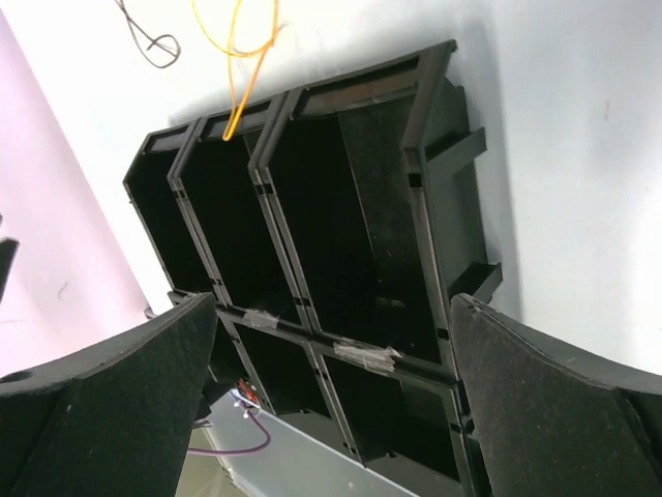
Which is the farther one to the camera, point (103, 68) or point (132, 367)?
point (103, 68)

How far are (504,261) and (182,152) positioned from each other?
0.911 feet

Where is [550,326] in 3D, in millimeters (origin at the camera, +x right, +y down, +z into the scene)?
(145, 51, 270)

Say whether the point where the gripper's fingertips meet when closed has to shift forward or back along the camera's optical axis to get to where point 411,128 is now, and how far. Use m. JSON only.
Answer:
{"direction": "forward", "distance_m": 0.041}

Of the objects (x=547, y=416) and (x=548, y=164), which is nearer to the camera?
(x=547, y=416)

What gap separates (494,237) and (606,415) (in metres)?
0.216

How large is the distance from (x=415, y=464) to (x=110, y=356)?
0.361 m

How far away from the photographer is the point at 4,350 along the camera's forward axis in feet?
2.337

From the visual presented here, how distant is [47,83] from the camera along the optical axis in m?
0.652

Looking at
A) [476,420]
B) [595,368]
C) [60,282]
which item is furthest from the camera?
[60,282]

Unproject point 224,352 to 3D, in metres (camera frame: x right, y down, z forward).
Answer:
(-0.151, 0.138, 0.552)

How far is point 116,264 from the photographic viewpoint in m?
0.834

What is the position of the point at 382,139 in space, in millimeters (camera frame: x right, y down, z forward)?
(33, -79, 286)

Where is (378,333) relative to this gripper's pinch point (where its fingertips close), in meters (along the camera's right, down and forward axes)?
(0.031, 0.041, 0.136)

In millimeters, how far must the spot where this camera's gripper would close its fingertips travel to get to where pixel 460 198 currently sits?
123

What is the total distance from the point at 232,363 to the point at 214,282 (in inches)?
9.49

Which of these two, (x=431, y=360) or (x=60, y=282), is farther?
(x=60, y=282)

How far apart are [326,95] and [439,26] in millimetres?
76

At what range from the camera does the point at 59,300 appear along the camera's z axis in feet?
2.514

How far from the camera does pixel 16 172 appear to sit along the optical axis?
2.296 feet

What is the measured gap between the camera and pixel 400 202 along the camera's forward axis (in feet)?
0.986

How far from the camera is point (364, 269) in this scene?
13.27 inches

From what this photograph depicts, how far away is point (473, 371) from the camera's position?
0.408 feet

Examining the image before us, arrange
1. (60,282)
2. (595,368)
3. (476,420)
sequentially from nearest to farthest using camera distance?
(595,368), (476,420), (60,282)

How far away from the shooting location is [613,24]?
0.597 feet

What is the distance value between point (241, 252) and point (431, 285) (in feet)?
0.754

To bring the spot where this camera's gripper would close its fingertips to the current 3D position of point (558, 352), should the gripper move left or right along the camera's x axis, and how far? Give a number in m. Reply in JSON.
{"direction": "right", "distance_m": 0.050}
